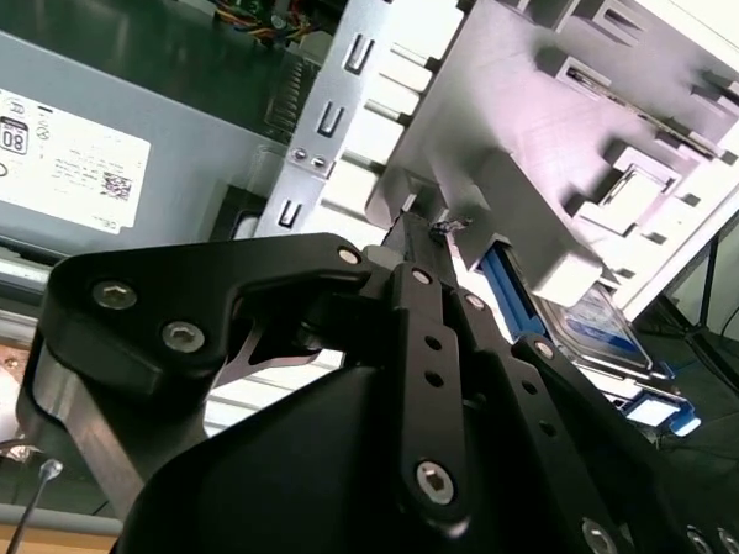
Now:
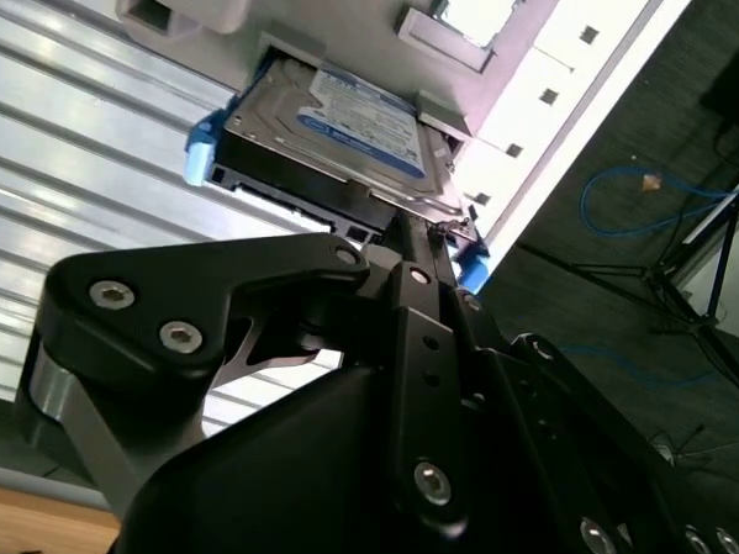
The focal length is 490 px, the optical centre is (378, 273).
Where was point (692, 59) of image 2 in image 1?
hidden
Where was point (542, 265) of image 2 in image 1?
hidden
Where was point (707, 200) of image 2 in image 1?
hidden
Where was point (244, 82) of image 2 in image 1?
hidden
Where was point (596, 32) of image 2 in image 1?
[700, 200]
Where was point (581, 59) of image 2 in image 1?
[687, 216]
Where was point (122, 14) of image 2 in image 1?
hidden
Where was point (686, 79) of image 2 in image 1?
hidden
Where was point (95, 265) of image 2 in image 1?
on the gripper
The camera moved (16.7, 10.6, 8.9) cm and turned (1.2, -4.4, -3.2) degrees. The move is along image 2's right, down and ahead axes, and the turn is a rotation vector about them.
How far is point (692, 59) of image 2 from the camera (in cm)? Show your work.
In image 1: hidden, so can't triangulate
Estimated depth ≈ 103.4 cm
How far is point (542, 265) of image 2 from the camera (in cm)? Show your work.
In image 1: hidden, so can't triangulate
Estimated depth ≈ 133.2 cm
